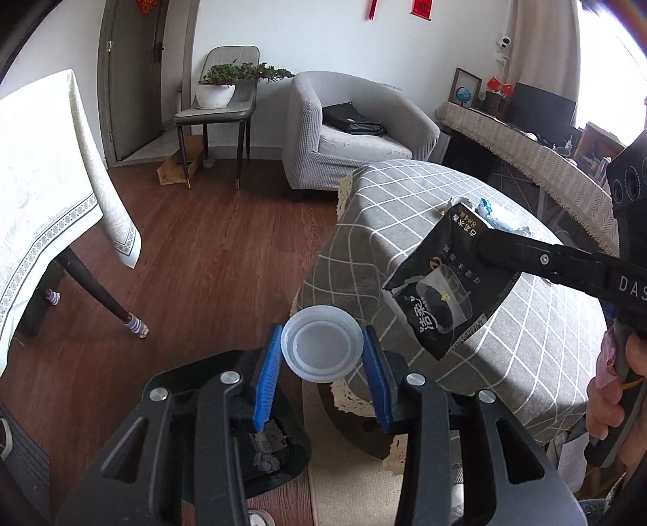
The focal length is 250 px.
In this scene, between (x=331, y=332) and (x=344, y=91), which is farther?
(x=344, y=91)

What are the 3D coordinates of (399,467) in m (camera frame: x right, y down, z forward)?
(0.079, 0.200, 0.181)

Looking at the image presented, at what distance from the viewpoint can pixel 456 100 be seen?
1268mm

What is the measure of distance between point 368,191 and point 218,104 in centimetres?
123.3

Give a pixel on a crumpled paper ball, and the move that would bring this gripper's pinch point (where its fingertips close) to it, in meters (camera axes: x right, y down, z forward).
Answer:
(267, 461), offset (-0.118, 0.388, 0.282)

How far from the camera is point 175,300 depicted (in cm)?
71.4

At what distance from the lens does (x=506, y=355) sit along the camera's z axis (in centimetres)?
14.1

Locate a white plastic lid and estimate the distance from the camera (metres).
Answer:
[322,350], 0.122 metres

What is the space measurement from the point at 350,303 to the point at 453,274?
172 millimetres

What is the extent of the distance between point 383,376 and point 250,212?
112.4 centimetres

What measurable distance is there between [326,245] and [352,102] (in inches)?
54.45

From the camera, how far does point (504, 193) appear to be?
4.428ft

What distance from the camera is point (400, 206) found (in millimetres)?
267

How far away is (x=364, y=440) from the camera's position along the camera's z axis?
40.7 centimetres

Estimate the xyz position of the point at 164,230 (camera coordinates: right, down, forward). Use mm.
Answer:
(-699, -166, 939)

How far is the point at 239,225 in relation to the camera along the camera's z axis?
1.028 m

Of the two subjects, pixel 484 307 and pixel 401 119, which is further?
pixel 401 119

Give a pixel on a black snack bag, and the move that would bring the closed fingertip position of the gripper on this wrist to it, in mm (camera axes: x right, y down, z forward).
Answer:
(441, 283), offset (64, -26, -9)

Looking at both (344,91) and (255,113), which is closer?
(344,91)

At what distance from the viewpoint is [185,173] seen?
114.3cm
